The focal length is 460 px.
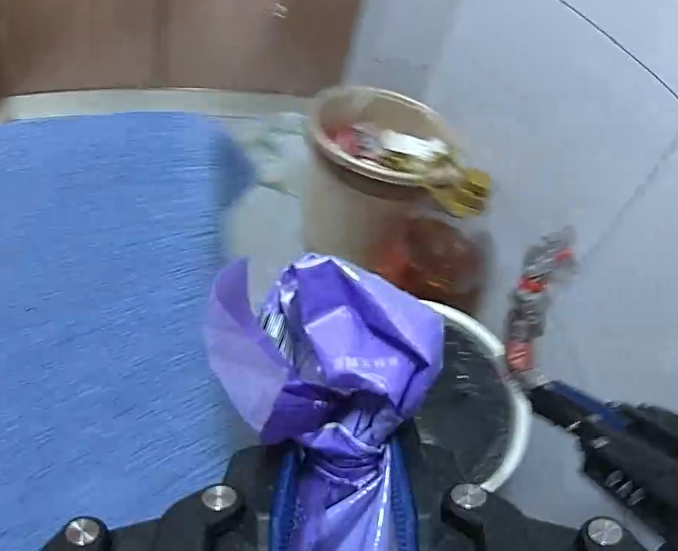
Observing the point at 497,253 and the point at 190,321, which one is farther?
the point at 497,253

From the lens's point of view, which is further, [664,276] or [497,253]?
[497,253]

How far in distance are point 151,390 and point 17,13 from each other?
43.20 inches

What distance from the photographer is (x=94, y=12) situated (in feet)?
2.635

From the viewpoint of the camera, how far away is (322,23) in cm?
94.2

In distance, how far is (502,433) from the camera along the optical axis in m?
0.470

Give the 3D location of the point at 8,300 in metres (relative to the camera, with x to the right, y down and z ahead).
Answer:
(-0.188, 0.012, 0.208)

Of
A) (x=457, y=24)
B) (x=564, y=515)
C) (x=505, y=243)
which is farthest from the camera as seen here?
(x=457, y=24)

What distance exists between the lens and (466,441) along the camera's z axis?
0.536 meters

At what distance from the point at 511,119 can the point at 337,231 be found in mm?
354

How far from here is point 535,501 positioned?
0.519 meters

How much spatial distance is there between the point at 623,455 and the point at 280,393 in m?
0.174

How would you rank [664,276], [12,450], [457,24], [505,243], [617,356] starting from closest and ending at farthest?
[12,450] < [664,276] < [617,356] < [505,243] < [457,24]

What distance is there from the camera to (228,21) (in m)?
0.900

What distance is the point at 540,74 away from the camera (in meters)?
0.544

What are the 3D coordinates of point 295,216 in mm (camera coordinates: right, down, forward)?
(-91, -125, 949)

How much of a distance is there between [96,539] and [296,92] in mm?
1148

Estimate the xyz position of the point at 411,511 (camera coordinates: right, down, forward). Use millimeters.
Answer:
(14, 44, 77)

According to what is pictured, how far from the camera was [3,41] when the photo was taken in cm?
77.5

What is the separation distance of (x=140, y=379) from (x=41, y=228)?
0.131m

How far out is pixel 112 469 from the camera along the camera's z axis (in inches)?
6.72

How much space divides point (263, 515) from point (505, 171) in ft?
2.156
